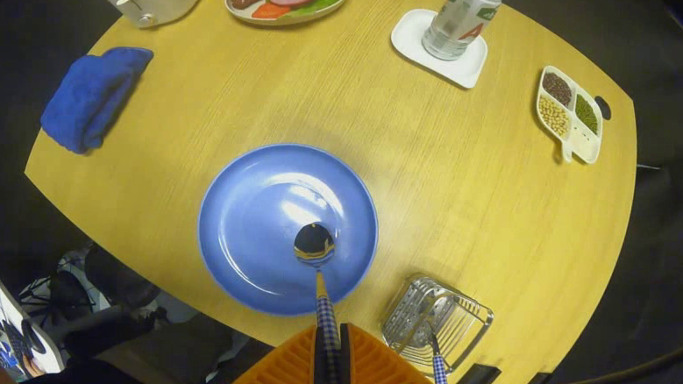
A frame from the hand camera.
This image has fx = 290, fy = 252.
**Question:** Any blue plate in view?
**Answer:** Yes.

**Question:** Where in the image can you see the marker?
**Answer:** Not in this picture.

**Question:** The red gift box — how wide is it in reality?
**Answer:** Not in frame.

